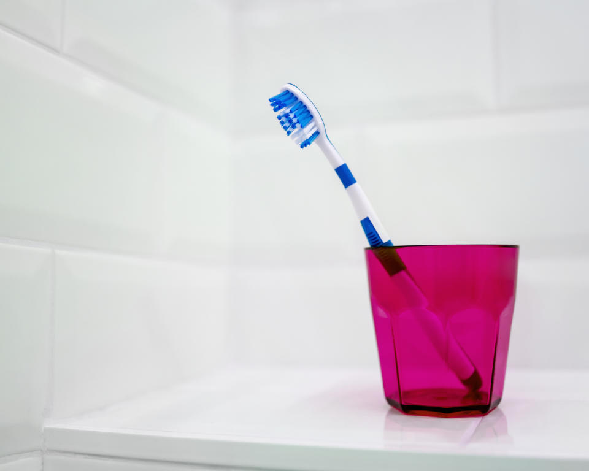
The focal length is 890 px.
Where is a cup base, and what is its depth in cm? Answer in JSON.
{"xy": [445, 404], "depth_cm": 45.7}
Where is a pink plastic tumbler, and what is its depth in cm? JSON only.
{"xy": [443, 325], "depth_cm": 45.5}
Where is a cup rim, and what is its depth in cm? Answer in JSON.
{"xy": [447, 246], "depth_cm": 45.1}
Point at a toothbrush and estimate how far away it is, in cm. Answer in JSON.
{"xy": [373, 228], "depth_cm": 47.1}
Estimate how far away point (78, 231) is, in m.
0.48
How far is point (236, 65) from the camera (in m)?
0.68
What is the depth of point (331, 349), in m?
0.63
